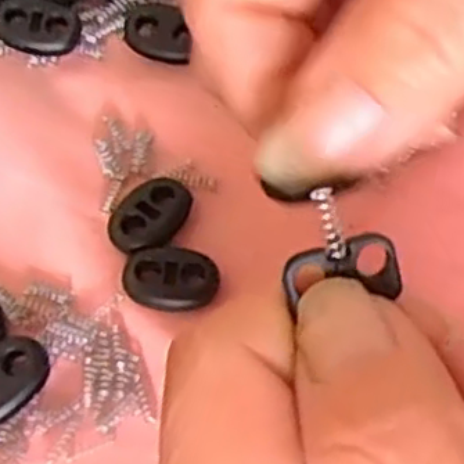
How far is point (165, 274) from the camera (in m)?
0.198
